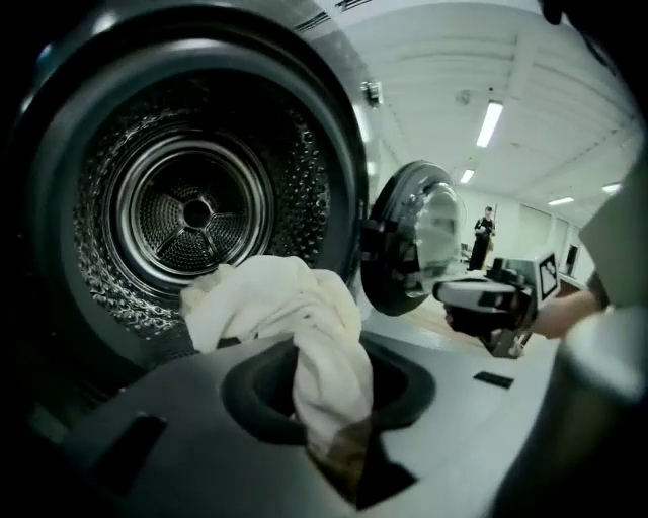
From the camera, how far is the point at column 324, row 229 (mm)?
Approximately 462 millimetres
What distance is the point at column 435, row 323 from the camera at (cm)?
Approximately 92.4 centimetres
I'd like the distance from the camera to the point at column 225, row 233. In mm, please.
Approximately 510 millimetres
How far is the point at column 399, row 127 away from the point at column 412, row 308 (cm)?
Approximately 365.0 centimetres
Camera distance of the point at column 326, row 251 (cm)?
Approximately 34.7 centimetres
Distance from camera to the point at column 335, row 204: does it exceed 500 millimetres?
No
